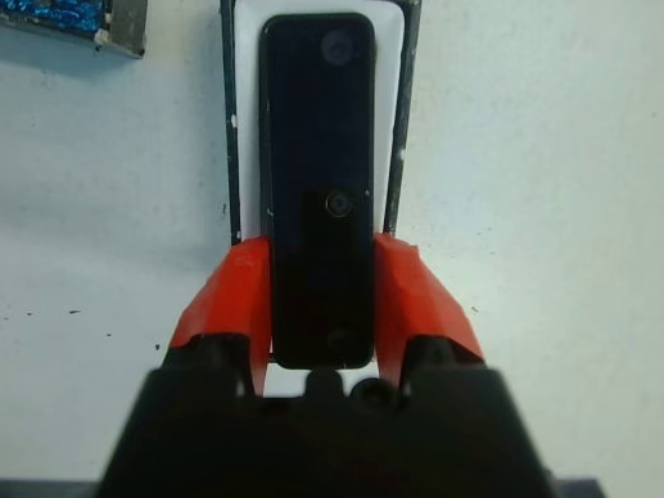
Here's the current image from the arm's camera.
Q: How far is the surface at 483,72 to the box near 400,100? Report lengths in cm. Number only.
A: 4.0
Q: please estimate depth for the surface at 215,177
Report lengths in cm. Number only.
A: 12.6
